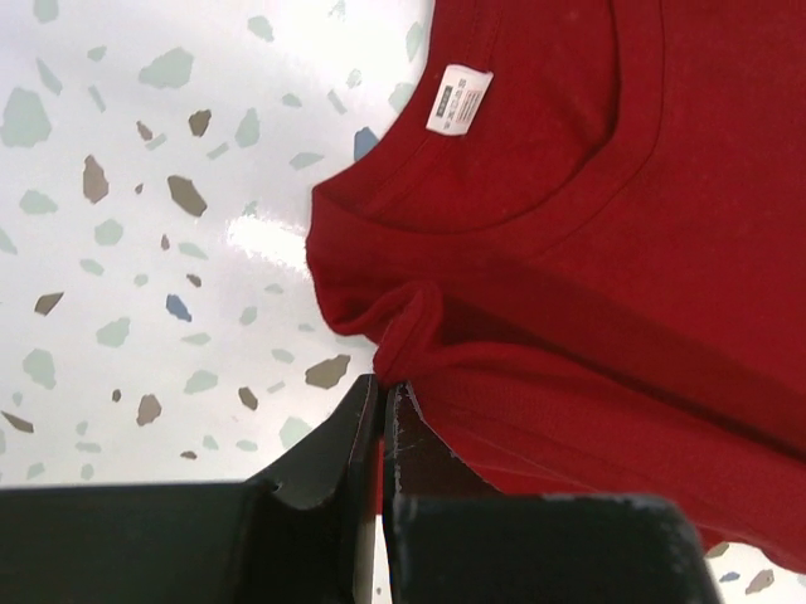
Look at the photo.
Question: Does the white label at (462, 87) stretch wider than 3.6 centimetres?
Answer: no

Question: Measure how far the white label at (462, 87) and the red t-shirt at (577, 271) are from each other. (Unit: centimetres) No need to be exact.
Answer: approximately 9 centimetres

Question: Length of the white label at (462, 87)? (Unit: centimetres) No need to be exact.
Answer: approximately 3 centimetres

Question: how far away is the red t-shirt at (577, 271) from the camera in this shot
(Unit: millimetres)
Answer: approximately 224 millimetres

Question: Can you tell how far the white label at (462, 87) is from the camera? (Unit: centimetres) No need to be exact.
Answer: approximately 20 centimetres

